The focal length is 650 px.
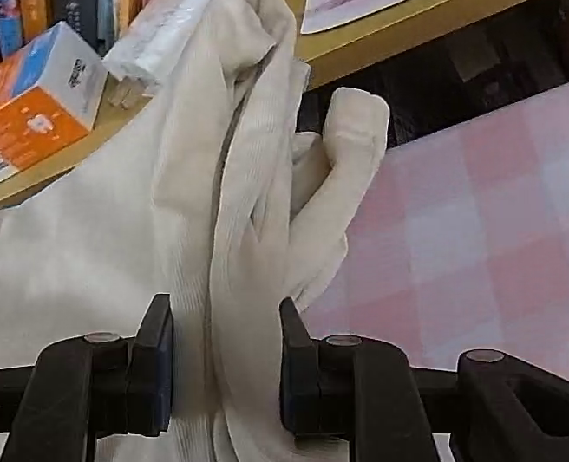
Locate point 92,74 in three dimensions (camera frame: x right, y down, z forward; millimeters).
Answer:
(-99, -81, 318)

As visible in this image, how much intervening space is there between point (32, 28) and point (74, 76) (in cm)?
4.8

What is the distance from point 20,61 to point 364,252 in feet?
0.688

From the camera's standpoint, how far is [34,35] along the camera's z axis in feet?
1.062

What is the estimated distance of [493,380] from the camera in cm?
8.5

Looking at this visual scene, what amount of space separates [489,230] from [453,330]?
0.036 m

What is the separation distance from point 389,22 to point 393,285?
9.6cm

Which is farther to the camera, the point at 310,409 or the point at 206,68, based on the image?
the point at 206,68

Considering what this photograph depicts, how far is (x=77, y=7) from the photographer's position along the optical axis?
311 millimetres

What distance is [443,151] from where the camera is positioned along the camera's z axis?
0.232 m

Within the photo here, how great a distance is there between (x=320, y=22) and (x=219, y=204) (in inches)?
5.52

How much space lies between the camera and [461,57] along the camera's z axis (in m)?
0.311

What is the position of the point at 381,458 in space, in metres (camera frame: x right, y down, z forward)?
(0.011, 0.025, 0.068)

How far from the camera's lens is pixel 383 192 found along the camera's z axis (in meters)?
0.239

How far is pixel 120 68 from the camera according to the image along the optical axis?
281 millimetres

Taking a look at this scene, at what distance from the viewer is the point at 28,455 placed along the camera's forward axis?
6.4 cm

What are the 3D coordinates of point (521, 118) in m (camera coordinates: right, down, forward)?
(0.086, -0.038, 0.219)

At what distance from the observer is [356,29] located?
23.8 centimetres
